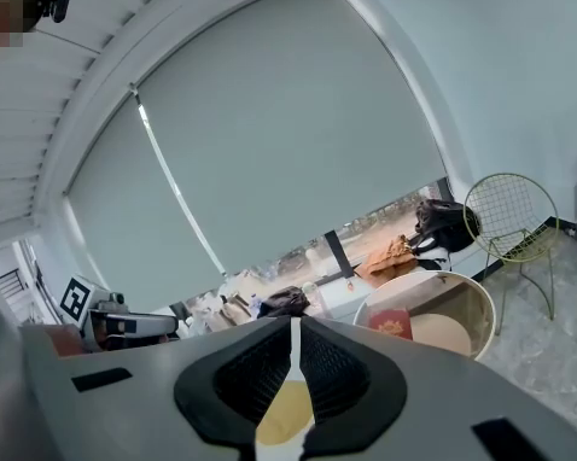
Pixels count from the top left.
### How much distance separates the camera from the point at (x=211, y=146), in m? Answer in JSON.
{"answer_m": 1.088}

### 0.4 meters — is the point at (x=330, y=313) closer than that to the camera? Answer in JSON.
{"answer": false}

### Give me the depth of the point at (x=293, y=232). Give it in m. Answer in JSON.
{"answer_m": 1.158}

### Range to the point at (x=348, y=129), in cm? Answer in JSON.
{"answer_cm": 95.9}

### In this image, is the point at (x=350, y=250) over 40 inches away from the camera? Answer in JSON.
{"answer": true}

